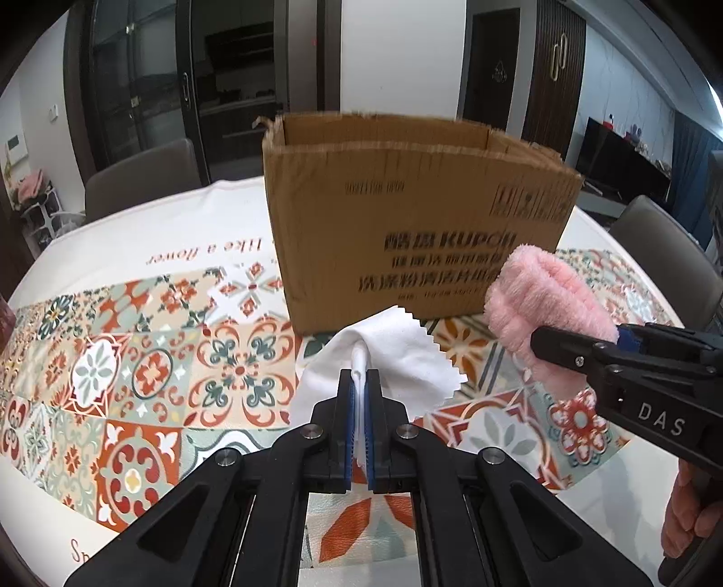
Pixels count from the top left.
### what's the real distance the white cloth at column 398, row 357 to the spot at column 335, row 300
I need it in centimeters. A rough figure will do.
approximately 9 cm

### how much further back is the patterned table at column 136, row 361 compared to the white cloth at column 398, row 357
I need it in centimeters. A rough figure will do.
approximately 8 cm

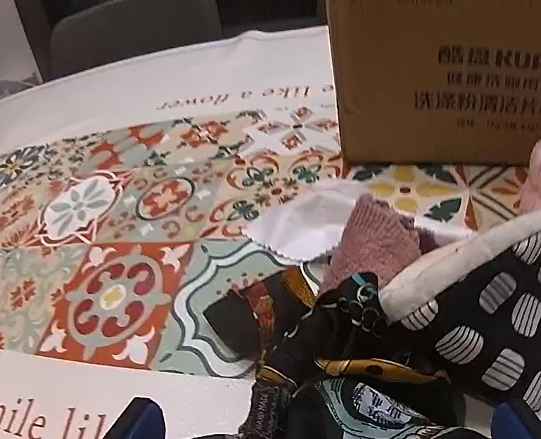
### what's the real distance the tiled-pattern runner at column 105, row 241 to the spot at column 540, row 237
I need it in centimeters. A rough figure will do.
approximately 28 cm

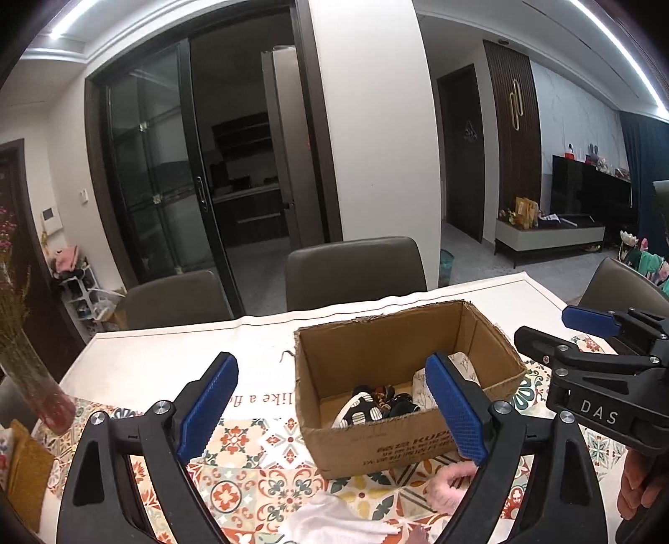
### what's the real distance the patterned mat at column 251, row 456 to the spot at column 328, row 84
I need it in centimeters. A rough figure will do.
approximately 143 cm

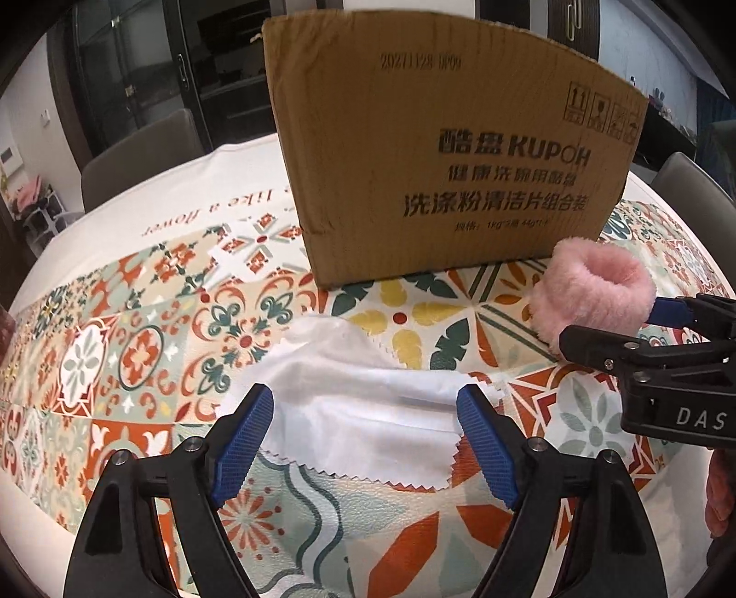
### what's the real distance the white cloth at column 368, row 414 to the spot at column 355, row 207
I need it in centimeters. A rough figure will do.
approximately 10 cm

